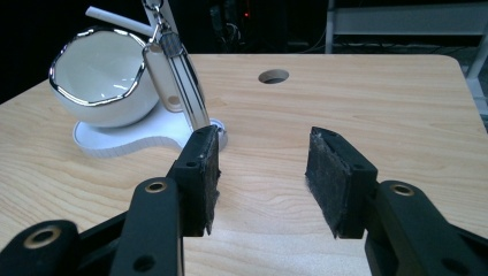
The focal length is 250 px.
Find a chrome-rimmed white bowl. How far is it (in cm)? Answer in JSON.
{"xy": [103, 86], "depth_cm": 35.9}
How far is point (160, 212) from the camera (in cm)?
6.2
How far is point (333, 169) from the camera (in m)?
0.086
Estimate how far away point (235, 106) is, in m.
0.356
